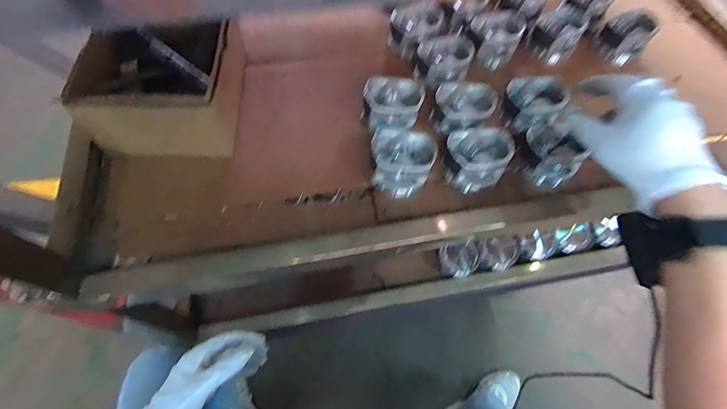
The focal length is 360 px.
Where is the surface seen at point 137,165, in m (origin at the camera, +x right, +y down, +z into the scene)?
(-0.273, -0.047, 0.431)

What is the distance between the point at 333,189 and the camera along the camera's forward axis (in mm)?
439

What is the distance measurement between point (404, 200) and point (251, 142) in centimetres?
20.6

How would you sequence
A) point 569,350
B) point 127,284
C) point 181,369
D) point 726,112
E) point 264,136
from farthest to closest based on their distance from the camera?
point 569,350 → point 726,112 → point 264,136 → point 181,369 → point 127,284

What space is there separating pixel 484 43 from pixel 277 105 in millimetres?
318

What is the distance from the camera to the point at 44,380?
106.2cm

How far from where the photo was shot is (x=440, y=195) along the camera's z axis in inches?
17.75

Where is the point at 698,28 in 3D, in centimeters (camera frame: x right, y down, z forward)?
(58.3, -30.6, 62.0)

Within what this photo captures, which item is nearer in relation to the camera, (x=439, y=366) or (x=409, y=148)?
(x=409, y=148)

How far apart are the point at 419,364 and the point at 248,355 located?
82.6 cm

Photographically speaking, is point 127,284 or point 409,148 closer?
point 127,284

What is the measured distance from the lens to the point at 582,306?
1.09m

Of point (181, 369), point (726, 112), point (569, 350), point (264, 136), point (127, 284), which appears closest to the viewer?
point (127, 284)

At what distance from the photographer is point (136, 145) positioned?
43.1cm

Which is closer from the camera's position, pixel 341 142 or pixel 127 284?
pixel 127 284

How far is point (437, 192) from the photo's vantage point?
0.45 meters

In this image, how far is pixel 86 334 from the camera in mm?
1121

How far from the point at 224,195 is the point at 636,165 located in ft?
1.37

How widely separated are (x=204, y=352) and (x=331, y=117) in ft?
1.07

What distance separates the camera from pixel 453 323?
3.710 feet

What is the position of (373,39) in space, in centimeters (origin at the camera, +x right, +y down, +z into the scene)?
(1.6, -26.2, 56.7)

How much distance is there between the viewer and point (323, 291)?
706mm

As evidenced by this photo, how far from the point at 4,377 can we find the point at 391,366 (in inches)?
44.17
